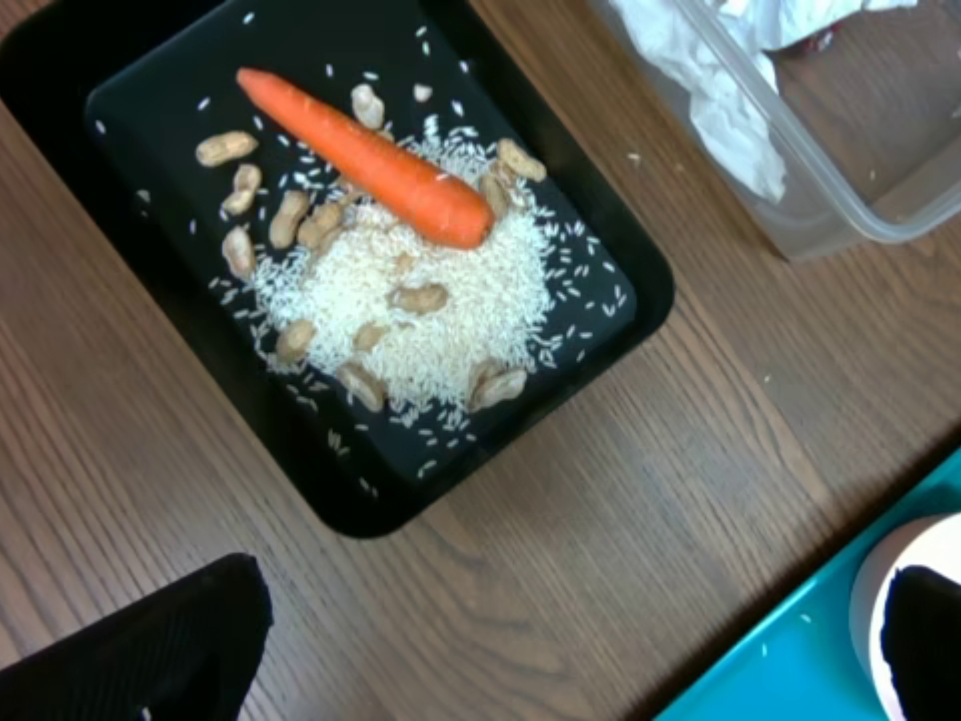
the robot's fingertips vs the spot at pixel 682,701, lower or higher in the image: Higher.
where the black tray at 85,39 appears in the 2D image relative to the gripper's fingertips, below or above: Above.
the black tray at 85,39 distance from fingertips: 35.1 cm.
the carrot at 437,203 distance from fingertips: 22.7 cm.
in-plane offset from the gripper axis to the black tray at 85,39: Left by 22.5 cm, up by 7.5 cm.
